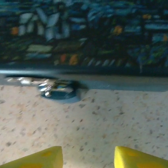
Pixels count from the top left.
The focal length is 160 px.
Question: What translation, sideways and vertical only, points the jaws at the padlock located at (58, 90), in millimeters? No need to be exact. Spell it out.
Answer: left seventeen millimetres; up thirty-six millimetres

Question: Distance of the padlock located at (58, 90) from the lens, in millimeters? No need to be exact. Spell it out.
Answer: eighty-nine millimetres

